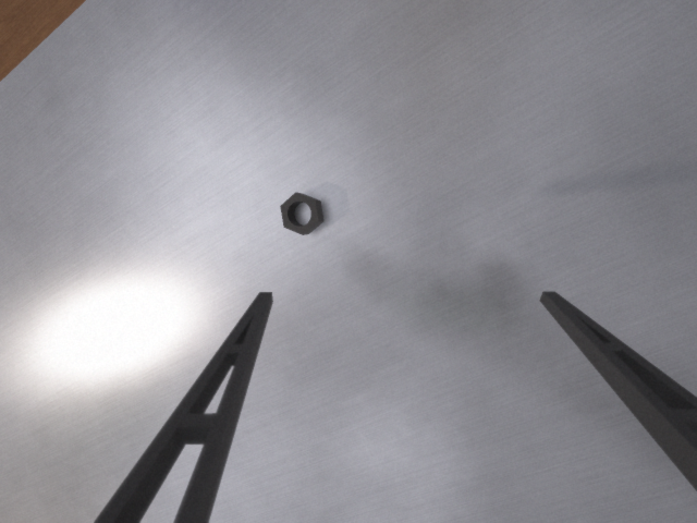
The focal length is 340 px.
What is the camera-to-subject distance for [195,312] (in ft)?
0.678

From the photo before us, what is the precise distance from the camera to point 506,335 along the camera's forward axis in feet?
0.558

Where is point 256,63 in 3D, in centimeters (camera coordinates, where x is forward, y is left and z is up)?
(17.8, 4.8, 10.4)

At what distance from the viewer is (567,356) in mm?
165

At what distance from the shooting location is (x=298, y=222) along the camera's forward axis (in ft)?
0.607

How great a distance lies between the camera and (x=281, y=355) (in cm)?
19.8

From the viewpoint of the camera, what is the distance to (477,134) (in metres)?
0.161

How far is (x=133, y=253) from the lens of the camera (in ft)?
0.690

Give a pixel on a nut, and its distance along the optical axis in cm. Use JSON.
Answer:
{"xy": [291, 214], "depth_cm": 18.0}

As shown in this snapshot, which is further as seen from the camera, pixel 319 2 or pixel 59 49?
pixel 59 49

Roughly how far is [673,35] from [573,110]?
0.044 m

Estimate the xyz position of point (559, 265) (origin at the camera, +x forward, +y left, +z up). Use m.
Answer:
(0.161, -0.100, -0.002)

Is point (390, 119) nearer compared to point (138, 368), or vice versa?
point (390, 119)

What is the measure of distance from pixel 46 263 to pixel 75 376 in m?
0.080

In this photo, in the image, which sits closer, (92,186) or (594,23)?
(594,23)

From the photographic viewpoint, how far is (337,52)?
16.9 cm

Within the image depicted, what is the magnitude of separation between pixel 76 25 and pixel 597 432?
359 millimetres

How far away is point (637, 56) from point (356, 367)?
19.4cm
